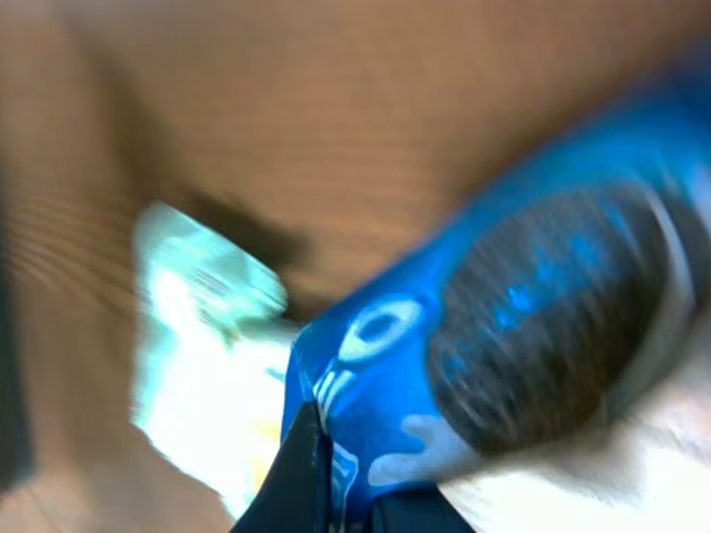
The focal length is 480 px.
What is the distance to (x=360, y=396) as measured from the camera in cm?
7.9

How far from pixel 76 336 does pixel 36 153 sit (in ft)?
0.45

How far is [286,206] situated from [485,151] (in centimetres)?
8.2

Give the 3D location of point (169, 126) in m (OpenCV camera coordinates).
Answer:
(-0.090, -0.068, 0.227)

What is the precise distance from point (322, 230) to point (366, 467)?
0.12m

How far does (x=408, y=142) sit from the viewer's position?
0.497ft

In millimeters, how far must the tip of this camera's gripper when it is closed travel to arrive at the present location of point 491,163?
87

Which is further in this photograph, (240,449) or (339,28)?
(240,449)

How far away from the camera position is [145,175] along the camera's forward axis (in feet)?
0.81

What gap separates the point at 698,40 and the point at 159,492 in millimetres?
337

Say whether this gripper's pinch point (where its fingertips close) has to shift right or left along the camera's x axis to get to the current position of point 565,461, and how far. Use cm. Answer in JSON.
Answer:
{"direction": "right", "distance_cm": 6.1}

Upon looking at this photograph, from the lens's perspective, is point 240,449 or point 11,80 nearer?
point 240,449

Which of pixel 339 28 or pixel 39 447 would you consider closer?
pixel 339 28

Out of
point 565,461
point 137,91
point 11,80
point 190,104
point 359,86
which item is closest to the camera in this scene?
point 565,461

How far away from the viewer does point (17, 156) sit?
1.169ft

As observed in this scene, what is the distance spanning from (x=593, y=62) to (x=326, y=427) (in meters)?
0.11

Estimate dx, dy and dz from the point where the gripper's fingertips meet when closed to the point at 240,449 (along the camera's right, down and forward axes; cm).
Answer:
(-4.2, 3.9, 9.5)

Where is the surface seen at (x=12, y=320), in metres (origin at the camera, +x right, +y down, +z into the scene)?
(-0.316, 0.050, 0.426)

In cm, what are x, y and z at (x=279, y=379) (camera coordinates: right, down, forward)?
(-2.8, 4.1, 17.2)

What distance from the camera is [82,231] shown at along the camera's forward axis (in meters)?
0.31

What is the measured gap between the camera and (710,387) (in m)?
0.11

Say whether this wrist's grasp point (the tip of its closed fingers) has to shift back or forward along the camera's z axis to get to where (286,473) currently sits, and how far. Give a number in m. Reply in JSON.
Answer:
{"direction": "back", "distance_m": 0.028}

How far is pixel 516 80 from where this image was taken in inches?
5.09

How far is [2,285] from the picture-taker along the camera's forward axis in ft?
1.37

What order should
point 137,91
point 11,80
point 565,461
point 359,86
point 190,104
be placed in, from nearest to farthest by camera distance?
point 565,461 → point 359,86 → point 190,104 → point 137,91 → point 11,80

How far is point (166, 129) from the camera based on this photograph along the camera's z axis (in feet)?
0.75

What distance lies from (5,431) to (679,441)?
1.730 feet
